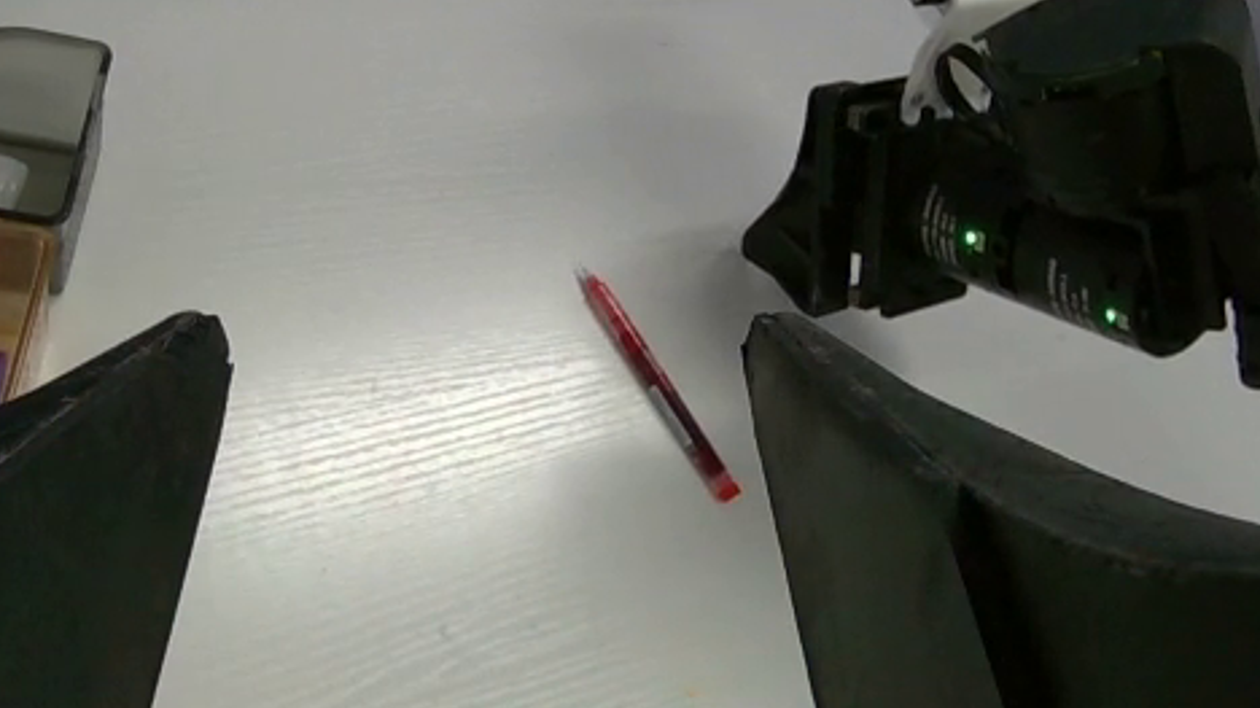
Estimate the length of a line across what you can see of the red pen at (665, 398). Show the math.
Physical span ~ 12.1 cm
Edges: (580, 267), (732, 499)
Apparent span = sqrt((732 - 580)**2 + (499 - 267)**2) = 277 px
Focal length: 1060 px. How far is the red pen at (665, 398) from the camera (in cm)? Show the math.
Distance = focal length * physical span / apparent span = 1060 * 12.1 / 277 = 46.3 cm
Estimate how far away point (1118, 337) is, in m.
0.347
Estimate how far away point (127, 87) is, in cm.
45.4
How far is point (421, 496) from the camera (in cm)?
40.6
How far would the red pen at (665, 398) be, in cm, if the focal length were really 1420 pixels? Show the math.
Distance = focal length * physical span / apparent span = 1420 * 12.1 / 277 = 62.0 cm
